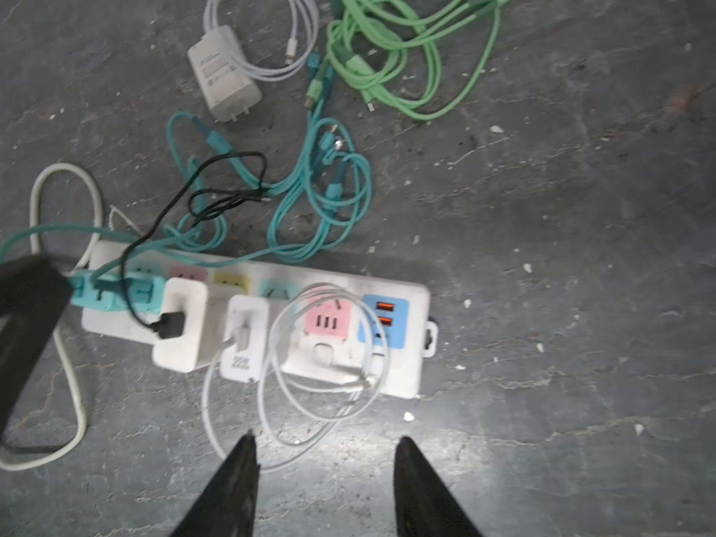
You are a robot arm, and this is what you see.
Which one's nearer, point 8,354 or the power strip @ 406,372?
Answer: Point 8,354 sits closer.
What's the z-distance of point 669,397 from the camera (centimetres)? Roughly is fine.
Answer: Close to 24 centimeters.
point 37,54 or point 564,186 nearer to camera
Answer: That would be point 564,186.
Is point 325,171 nearer than 20 centimeters to the camera or not? True or false?
Answer: False
Give me the depth of point 280,249. Report lengths in centimetres. Roughly is fine.
Answer: Its depth is about 26 centimeters.
Report the depth value at point 398,278. Report lengths in centimetres. Roughly is fine.
Answer: Roughly 26 centimeters from the viewpoint.
